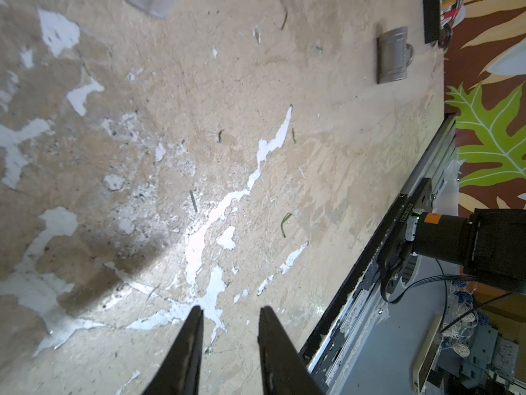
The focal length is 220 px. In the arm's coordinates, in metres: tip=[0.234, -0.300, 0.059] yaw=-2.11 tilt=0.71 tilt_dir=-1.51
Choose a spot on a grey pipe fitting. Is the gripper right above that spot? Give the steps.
Grey pipe fitting: at (393, 56)
Spot straight below the gripper: (184, 276)
Gap right in the picture ≈ 0.231 m
Gap up in the picture ≈ 0.175 m
Picture right, in the arm's axes = (cos(yaw), sin(yaw)) = (cos(-2.11), sin(-2.11)) = (-0.513, -0.858)
Picture up, in the arm's axes = (-sin(yaw), cos(yaw)) = (0.858, -0.513)
Move = gap right * picture right + gap up * picture up = 0.231 * (-0.513, -0.858) + 0.175 * (0.858, -0.513) = (0.032, -0.288) m
Goal = tip + move = (0.234, -0.300) + (0.032, -0.288) = (0.266, -0.588) m
Length of the move = sqrt(0.032^2 + (-0.288)^2) = 0.290 m
Lined up (within 0.02 m)? 0.290 >= 0.02, so no
